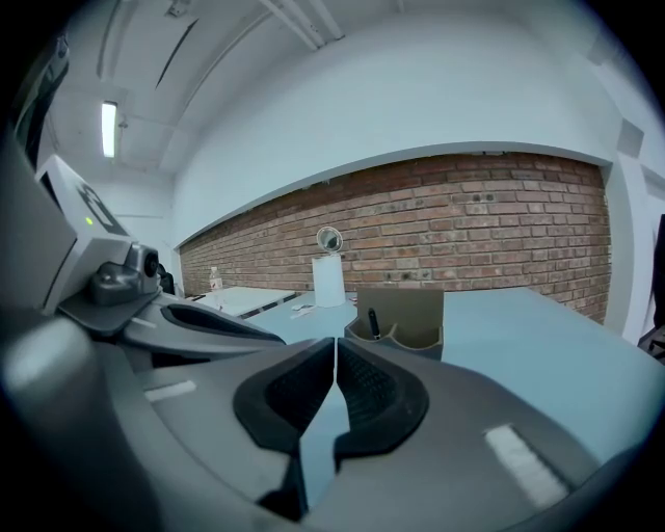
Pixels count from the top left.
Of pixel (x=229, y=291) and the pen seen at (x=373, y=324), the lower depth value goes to the pen seen at (x=373, y=324).
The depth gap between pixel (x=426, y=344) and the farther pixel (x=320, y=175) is 0.528 m.
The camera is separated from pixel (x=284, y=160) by 0.816 m.
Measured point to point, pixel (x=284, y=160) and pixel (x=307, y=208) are 0.325 m apart.
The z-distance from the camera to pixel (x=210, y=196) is 1.258 m.
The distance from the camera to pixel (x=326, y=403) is 0.197 m.
